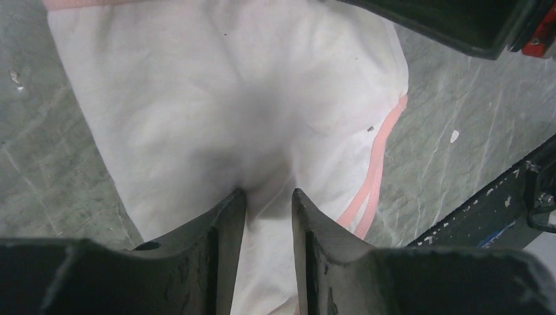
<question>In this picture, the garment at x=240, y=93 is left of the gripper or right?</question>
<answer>The answer is left.</answer>
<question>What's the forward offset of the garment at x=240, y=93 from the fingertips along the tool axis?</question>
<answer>Approximately 2.4 centimeters.</answer>
